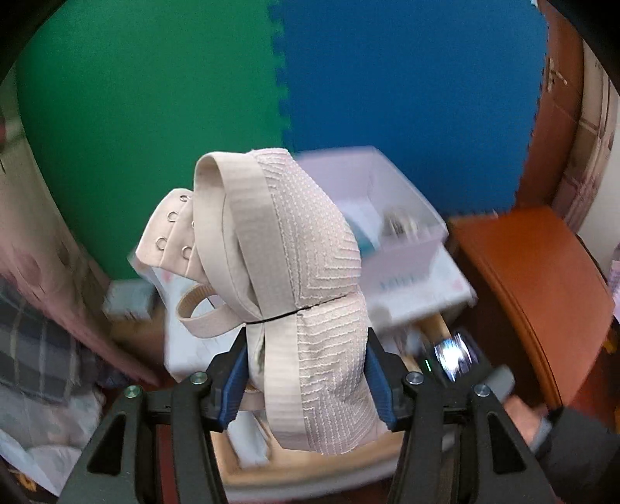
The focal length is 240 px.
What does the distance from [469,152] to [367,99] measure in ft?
1.290

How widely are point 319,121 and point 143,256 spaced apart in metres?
0.502

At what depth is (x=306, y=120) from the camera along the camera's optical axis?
458 mm

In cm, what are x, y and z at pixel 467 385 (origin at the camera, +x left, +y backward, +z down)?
(-20.2, -21.9, 14.8)

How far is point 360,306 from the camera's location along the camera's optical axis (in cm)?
10.7

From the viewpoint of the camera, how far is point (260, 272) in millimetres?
84

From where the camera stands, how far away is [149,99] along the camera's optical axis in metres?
0.327

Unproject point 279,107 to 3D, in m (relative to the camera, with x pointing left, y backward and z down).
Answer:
(0.057, -0.425, -0.340)

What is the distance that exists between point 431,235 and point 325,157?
0.233 metres

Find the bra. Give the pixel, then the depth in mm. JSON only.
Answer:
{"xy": [310, 279], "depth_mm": 92}

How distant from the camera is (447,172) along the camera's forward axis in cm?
60.6

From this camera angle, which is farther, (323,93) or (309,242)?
(323,93)

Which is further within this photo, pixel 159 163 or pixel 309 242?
pixel 159 163

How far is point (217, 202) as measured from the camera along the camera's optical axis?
8.6 centimetres

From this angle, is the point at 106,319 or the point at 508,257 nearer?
the point at 508,257

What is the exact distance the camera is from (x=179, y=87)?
33.3cm

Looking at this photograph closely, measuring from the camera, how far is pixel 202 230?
0.276 feet

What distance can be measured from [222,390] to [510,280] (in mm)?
440
